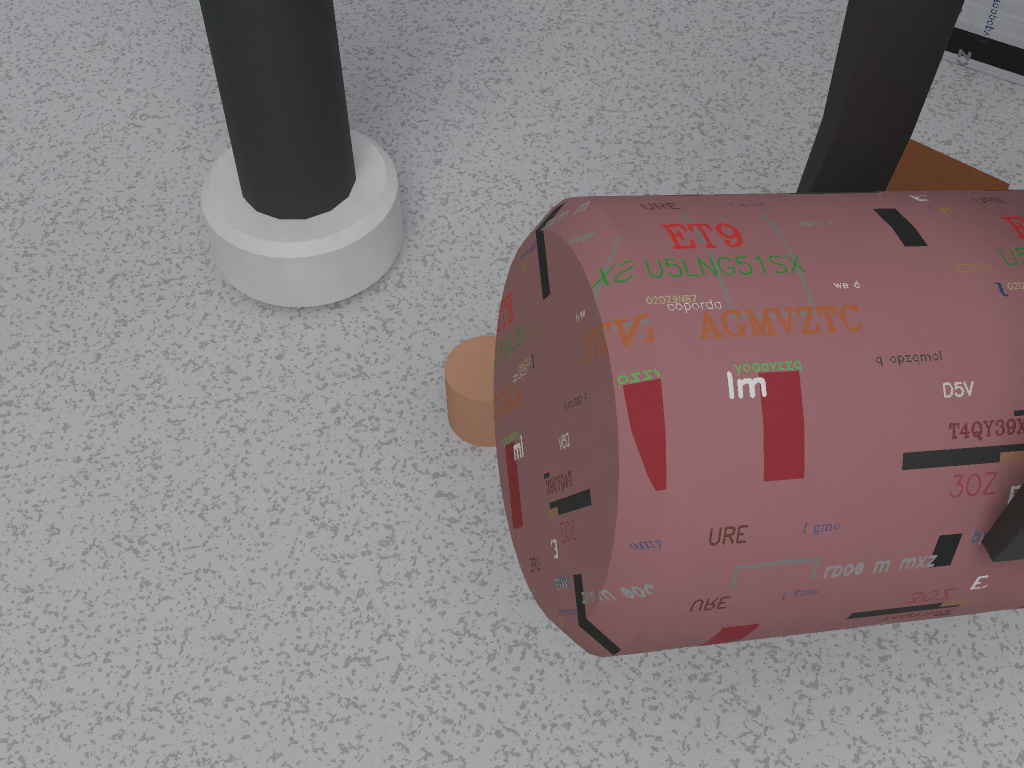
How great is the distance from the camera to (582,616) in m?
0.249

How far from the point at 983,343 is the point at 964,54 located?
41.0cm

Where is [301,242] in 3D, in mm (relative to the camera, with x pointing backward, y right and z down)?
(-498, -77, -52)

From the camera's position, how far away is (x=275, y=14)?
1.427ft

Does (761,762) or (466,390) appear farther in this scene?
(466,390)

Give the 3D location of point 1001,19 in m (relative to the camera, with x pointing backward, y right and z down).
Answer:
(-0.586, 0.211, -0.157)

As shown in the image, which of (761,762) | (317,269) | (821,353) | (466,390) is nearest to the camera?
(821,353)

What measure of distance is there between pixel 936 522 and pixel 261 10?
11.23 inches

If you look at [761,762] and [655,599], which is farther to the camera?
[761,762]

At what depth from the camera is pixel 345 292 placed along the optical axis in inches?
20.44

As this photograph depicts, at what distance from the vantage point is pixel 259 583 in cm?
44.8

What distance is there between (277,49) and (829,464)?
0.917 feet

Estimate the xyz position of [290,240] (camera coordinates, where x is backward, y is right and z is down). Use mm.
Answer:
(-498, -81, -53)

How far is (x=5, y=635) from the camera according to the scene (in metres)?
0.437

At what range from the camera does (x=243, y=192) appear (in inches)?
20.04

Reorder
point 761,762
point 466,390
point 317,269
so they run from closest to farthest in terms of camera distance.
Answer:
point 761,762 < point 466,390 < point 317,269

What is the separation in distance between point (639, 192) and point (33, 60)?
0.286 metres

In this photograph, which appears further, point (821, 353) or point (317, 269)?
point (317, 269)

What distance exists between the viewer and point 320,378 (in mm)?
502

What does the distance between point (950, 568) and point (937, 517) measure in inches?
0.56

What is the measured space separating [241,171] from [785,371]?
0.315m

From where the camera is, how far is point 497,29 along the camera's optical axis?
0.632 m

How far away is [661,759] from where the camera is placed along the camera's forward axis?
40.9cm
